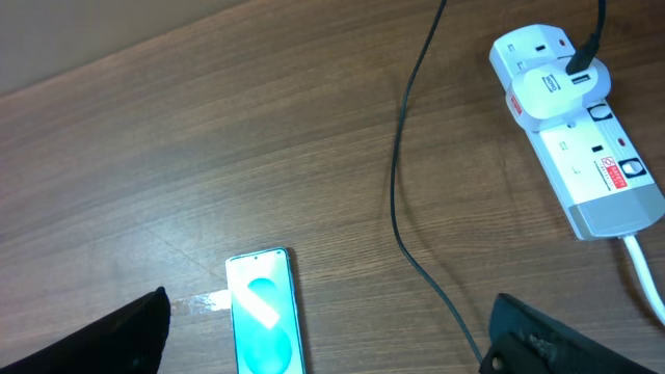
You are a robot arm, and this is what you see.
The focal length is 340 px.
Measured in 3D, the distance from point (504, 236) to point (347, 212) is 14.7 cm.
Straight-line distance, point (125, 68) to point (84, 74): 7.5 cm.
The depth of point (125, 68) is 48.3 cm.
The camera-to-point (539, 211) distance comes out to 30.1 cm.
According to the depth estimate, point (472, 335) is 28.9 cm from the camera.
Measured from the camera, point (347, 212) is 34.5 cm away.
